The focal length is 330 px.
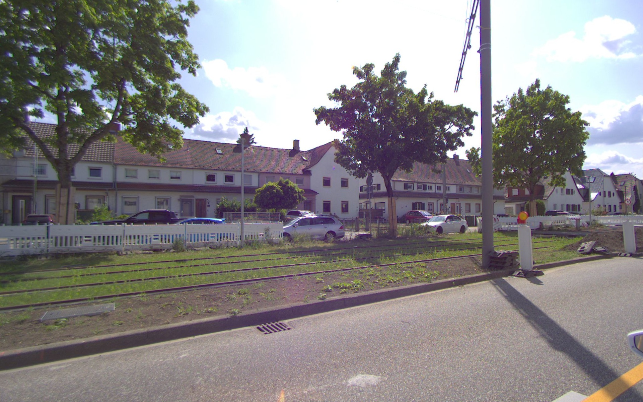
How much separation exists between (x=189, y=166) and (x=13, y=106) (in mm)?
19246

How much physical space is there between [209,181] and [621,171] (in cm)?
9594

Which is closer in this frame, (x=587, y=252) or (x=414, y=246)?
(x=587, y=252)

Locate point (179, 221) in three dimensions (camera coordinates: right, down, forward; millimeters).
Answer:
(-5860, 716, 13389)

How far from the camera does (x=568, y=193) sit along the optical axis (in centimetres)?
6078

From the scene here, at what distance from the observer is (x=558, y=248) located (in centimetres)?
1205

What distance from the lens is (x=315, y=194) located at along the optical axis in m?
37.6

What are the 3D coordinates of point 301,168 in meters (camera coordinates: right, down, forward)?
(-2.48, -3.75, 37.13)

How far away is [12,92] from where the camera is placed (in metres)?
13.2

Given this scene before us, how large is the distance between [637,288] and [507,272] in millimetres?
2383

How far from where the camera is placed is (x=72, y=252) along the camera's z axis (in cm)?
1137

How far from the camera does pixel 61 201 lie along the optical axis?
11.9 meters

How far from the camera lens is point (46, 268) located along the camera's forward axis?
8.91 metres

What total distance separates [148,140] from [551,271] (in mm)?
15145

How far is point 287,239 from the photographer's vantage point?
15.5 m

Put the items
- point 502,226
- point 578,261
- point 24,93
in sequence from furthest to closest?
point 502,226, point 24,93, point 578,261

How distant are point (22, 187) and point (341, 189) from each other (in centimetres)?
2860

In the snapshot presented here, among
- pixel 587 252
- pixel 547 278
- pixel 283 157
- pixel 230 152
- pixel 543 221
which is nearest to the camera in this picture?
pixel 547 278

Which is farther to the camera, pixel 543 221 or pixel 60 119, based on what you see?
pixel 543 221

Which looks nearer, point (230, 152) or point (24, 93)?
point (24, 93)

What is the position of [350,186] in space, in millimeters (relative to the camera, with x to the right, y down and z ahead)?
(3172, -1971, 40177)

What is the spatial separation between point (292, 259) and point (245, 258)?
4.84 feet

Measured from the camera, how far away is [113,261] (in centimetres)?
991
